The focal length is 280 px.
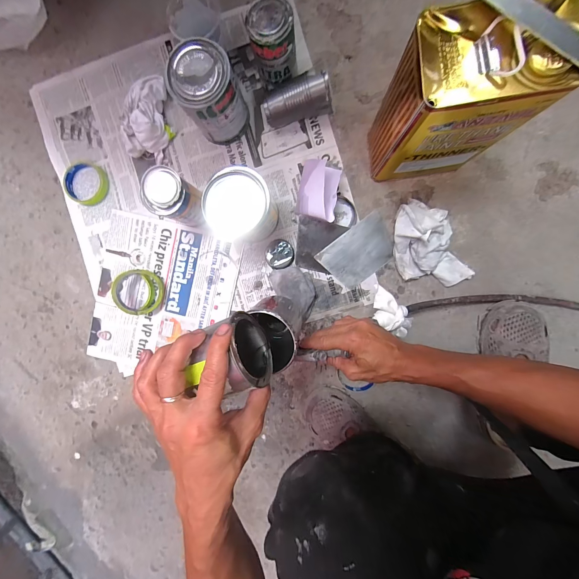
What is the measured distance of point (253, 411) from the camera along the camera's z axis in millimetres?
257

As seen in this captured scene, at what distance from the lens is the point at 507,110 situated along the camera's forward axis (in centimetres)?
31.6

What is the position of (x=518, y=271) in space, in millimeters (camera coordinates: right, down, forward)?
(434, -34, 533)

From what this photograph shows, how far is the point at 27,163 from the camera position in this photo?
574 mm

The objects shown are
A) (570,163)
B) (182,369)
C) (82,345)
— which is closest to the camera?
(182,369)

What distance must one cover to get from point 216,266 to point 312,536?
0.459 metres

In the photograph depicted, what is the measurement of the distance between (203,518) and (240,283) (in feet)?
1.284

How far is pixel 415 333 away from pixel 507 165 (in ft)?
1.182

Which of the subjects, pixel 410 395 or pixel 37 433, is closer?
pixel 410 395

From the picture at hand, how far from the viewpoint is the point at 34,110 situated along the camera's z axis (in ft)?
1.846

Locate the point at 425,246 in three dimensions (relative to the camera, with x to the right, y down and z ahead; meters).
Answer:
(0.246, -0.077, 0.507)

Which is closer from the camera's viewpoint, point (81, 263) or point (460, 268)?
point (460, 268)

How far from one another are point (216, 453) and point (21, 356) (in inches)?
26.50

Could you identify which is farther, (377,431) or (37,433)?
(37,433)

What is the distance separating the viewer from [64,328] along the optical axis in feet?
1.970

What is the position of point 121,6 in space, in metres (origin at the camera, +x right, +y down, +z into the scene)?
(-0.341, -0.572, 0.547)

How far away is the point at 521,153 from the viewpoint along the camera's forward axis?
522 mm

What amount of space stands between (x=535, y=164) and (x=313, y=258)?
444 millimetres

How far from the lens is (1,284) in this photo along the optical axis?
0.606 meters

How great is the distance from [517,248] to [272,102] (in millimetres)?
523

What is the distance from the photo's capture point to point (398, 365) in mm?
353

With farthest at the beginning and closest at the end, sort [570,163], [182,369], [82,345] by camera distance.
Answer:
[82,345] → [570,163] → [182,369]

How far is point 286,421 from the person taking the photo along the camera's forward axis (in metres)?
0.590
